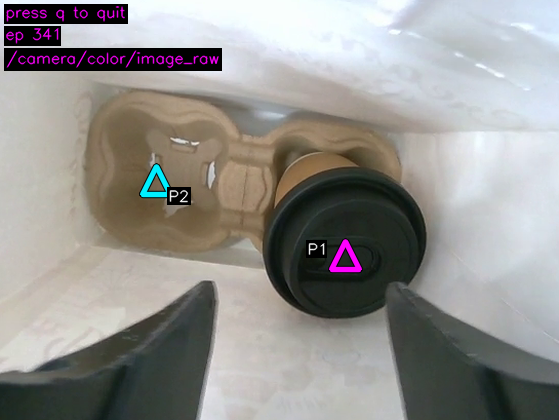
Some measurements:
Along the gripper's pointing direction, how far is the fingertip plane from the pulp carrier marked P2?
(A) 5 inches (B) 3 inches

(A)

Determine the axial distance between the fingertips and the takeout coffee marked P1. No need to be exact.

2 inches

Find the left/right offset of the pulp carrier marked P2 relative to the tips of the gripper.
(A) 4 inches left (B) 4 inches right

(A)

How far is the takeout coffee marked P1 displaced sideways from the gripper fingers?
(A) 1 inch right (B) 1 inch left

(A)

